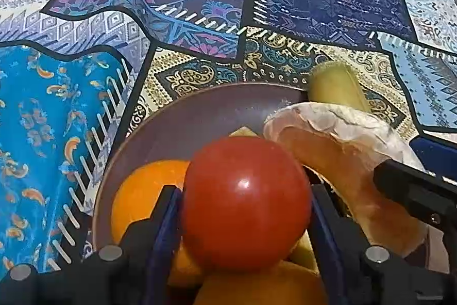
<question>What's the actual width across the tomato at pixel (246, 202)?
(1) 4.1 centimeters
(2) 2.7 centimeters
(3) 1.8 centimeters</question>
<answer>(1)</answer>
<question>If you measured straight from the small orange at pixel (137, 195) to the tomato at pixel (246, 202) with a ruler, what would you get?
(1) 9.8 centimeters
(2) 6.3 centimeters
(3) 23.8 centimeters
(4) 15.3 centimeters</question>
<answer>(2)</answer>
<question>Depth of the small orange at pixel (137, 195) from the viewer?
(1) 12.9 centimeters
(2) 8.3 centimeters</question>
<answer>(1)</answer>
